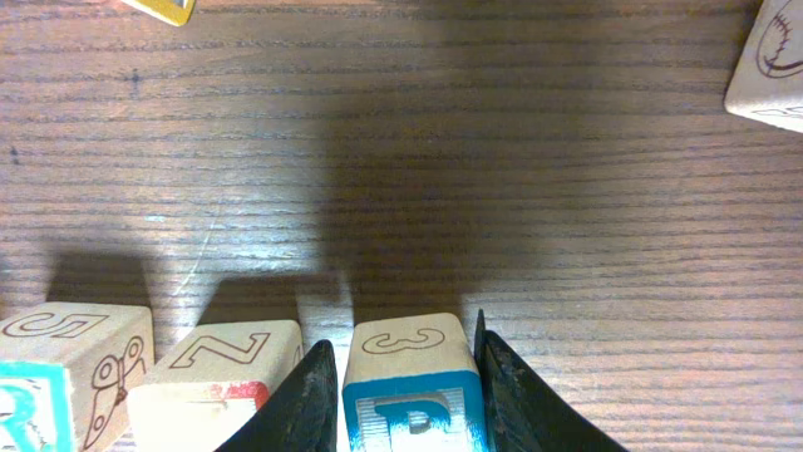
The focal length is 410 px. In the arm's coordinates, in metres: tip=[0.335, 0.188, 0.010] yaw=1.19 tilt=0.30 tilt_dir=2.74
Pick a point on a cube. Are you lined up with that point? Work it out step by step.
Cube: at (410, 384)
Going straight down, the gripper lands at: (396, 373)
Error right in the image ≈ 0.004 m
Error up in the image ≈ 0.005 m (as if seen from straight overhead; perspective puts the point's pixel below the landing spot)
Image right, in the arm's axes = (cos(yaw), sin(yaw)) = (cos(1.19), sin(1.19)) = (0.372, 0.928)
Image up, in the arm's axes = (-sin(yaw), cos(yaw)) = (-0.928, 0.372)
Move = error right × image right + error up × image up = 0.004 × (0.372, 0.928) + 0.005 × (-0.928, 0.372) = (-0.003, 0.006) m
Target = tip + move = (0.335, 0.188) + (-0.003, 0.006) = (0.332, 0.194) m
Distance to move = √((-0.003)² + 0.006²) = 0.007 m
Lined up (within 0.02 m)? 0.007 < 0.02, so yes
